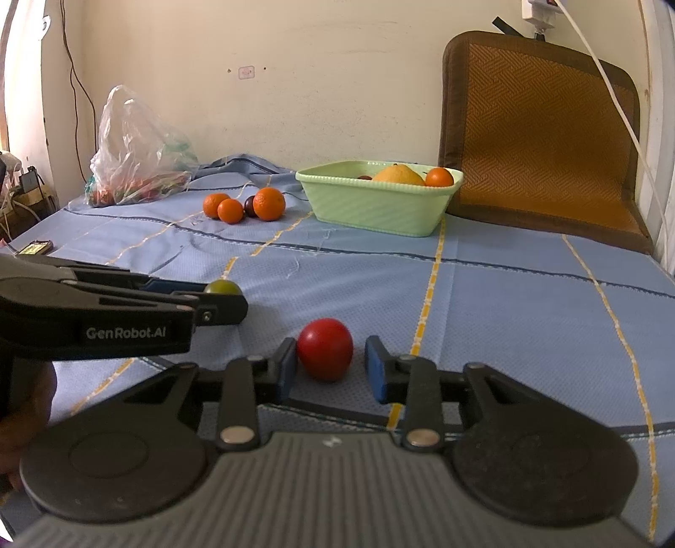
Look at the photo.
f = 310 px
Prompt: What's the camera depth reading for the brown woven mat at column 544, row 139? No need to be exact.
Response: That's 375 mm.

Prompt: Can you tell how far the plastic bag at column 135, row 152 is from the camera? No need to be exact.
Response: It's roughly 480 mm from the lens.

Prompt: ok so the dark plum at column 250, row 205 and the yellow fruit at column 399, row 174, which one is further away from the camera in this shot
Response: That would be the dark plum.

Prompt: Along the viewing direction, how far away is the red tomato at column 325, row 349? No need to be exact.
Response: The camera is 131 mm from the red tomato at column 325, row 349.

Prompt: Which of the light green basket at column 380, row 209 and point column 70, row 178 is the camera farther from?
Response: Point column 70, row 178 is the farther one.

